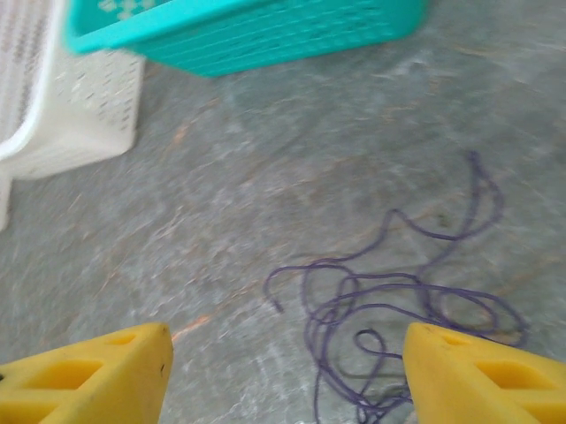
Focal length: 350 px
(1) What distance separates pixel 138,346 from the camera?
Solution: It's 7.6 cm away.
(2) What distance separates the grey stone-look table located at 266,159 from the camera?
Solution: It's 26.1 cm away.
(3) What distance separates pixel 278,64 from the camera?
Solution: It's 27.4 cm away.
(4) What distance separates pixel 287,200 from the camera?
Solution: It's 24.3 cm away.
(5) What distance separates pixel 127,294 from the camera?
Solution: It's 31.0 cm away.
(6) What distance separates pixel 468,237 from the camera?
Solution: It's 18.0 cm away.
